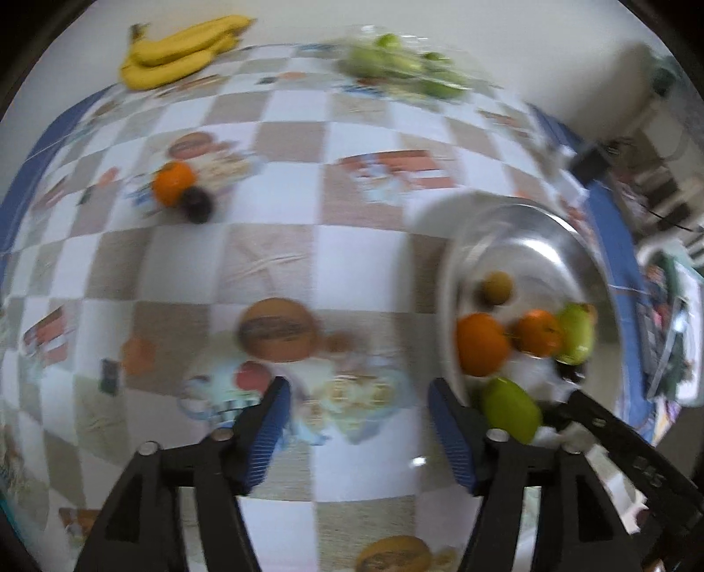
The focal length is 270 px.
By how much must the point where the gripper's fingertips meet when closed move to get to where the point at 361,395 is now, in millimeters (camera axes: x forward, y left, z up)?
(28, -3, -17)

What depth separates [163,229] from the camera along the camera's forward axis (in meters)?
0.163

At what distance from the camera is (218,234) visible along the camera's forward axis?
0.169 m

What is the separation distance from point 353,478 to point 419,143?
0.285 metres

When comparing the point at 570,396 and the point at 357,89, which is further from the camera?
the point at 357,89

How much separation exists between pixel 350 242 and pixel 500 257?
12.5 centimetres

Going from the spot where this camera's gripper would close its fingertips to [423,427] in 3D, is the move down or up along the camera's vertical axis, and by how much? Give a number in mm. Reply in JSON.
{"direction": "down", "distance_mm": 41}

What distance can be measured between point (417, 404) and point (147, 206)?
260mm

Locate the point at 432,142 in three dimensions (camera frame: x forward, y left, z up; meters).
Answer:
(0.228, -0.077, 0.169)

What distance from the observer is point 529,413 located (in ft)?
0.455

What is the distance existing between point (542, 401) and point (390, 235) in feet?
0.608

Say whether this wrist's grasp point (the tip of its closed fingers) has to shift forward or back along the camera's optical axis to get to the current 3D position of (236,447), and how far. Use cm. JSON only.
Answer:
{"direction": "back", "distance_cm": 6.1}

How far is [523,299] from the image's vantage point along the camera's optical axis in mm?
197

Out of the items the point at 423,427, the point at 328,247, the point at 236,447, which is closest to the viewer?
the point at 236,447

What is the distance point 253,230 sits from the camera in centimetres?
17.4

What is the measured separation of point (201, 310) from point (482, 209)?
0.678 feet

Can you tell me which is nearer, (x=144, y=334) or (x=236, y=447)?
(x=236, y=447)

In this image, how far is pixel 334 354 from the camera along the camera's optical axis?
16.2cm

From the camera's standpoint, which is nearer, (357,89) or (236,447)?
(236,447)

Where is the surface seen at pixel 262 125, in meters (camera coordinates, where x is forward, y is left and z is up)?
(0.201, 0.089, 0.175)

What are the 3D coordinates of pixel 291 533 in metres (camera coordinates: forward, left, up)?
(0.125, 0.041, -0.142)

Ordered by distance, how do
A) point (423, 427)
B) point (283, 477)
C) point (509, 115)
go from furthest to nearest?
point (509, 115) → point (423, 427) → point (283, 477)

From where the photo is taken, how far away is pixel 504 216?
187 mm

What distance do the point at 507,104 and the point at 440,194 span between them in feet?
1.065

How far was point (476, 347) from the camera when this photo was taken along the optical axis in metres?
0.146

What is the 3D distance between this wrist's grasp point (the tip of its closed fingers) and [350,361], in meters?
0.032

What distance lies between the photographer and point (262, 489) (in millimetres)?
132
